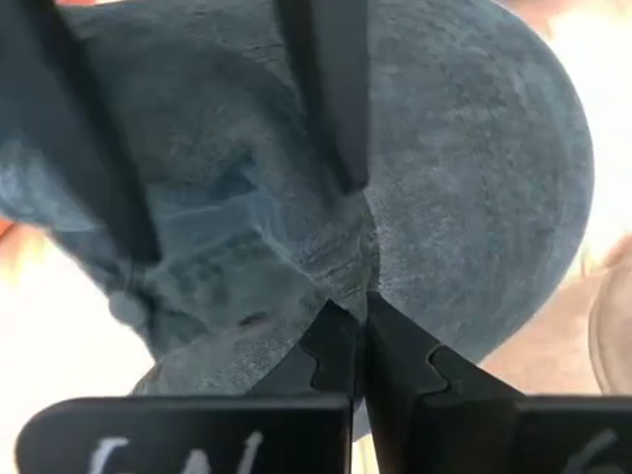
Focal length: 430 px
If you stretched a string from the spot at pixel column 161, row 192 straight to the spot at pixel column 532, row 98, how long would it be?
Answer:
around 113 mm
Is the spot at pixel column 532, row 98 further away from the camera than the spot at pixel column 374, row 291?
Answer:
yep
How far does the camera sit from the spot at pixel column 182, row 25?
Answer:
around 104 mm
What's the distance to the spot at pixel column 161, row 192 from the camera position?
Answer:
around 107 mm
Can you tell how far the spot at pixel column 105, row 111 is from the camera?
Answer:
around 84 mm
Quick check: how far is the spot at pixel column 182, row 25 from the spot at pixel column 486, row 344?
Answer:
around 130 mm
